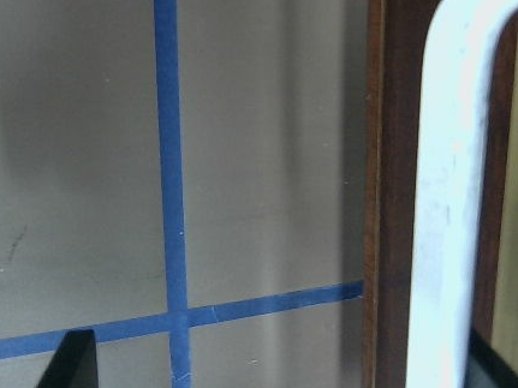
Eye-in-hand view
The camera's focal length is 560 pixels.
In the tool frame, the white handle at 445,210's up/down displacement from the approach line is 4.4 cm up.
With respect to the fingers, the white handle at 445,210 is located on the right.
